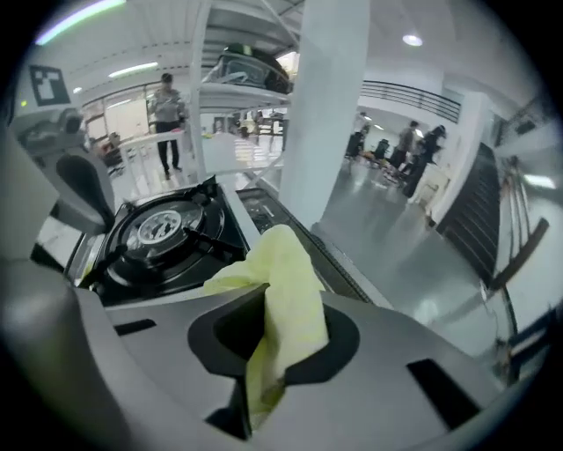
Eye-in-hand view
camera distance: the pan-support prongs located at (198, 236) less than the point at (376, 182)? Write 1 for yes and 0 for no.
1
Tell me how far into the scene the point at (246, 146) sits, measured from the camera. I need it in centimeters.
114.1 cm from the camera.
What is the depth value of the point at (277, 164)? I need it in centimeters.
Estimated at 77.8 cm.
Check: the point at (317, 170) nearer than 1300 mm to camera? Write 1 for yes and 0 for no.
1
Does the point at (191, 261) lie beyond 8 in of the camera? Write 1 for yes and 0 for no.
0
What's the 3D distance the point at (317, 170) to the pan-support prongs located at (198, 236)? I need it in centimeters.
The distance is about 67.0 cm.
